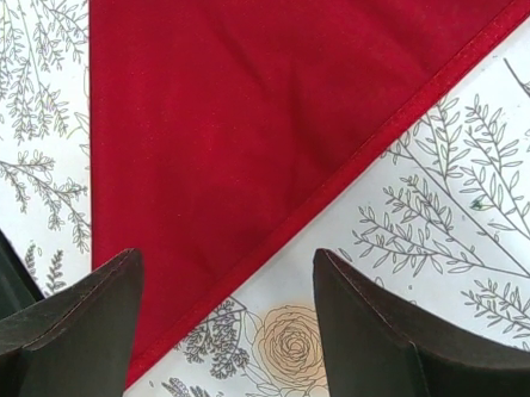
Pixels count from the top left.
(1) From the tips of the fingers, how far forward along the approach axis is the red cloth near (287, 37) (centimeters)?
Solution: 10.2
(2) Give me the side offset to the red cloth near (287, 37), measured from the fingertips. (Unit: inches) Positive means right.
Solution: 1.0
